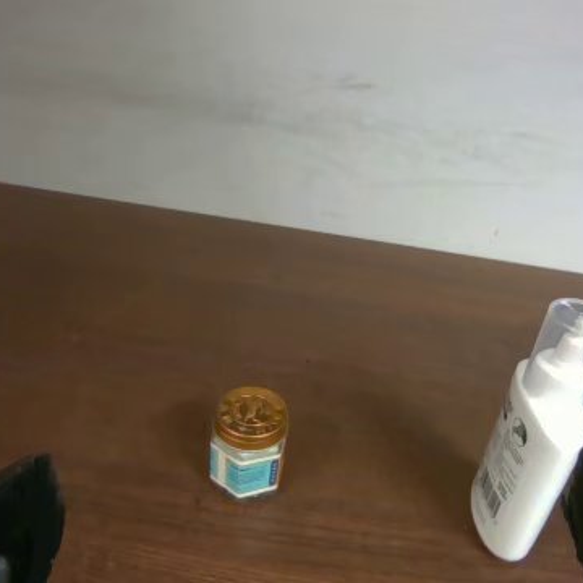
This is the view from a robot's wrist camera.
required jaw opening for the jar:
1.5 inches
point-to-point distance the bottle at pixel (540, 436)–the jar at pixel (251, 420):
5.5 inches
the jar major axis length:
2.4 inches
